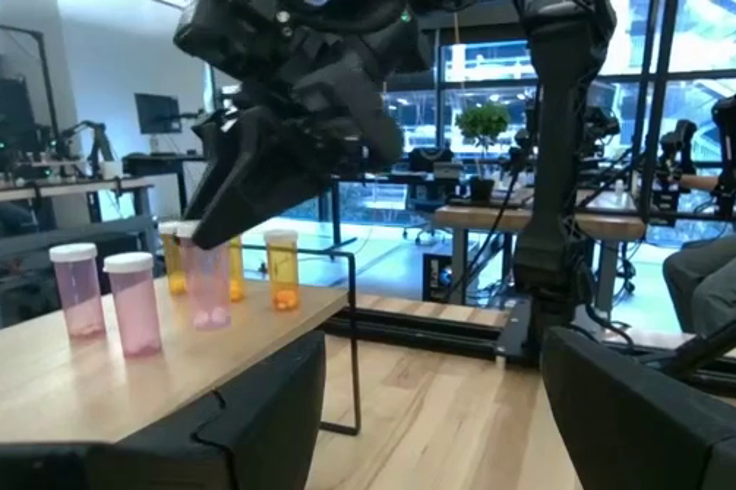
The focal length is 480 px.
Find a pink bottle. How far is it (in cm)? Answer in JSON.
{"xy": [128, 268], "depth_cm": 27.8}
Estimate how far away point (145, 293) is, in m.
0.287
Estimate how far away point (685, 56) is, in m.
3.500
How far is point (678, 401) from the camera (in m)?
0.069
